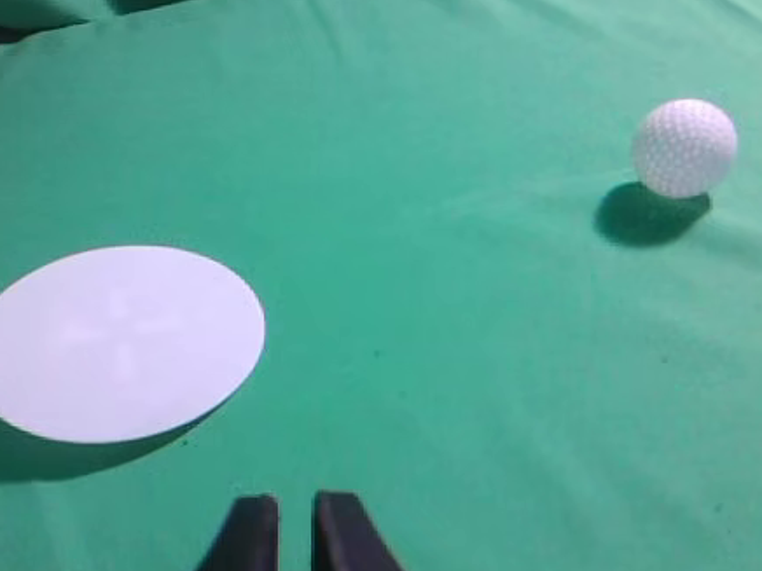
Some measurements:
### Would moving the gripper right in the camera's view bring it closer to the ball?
Yes

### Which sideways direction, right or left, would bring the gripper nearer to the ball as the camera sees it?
Right

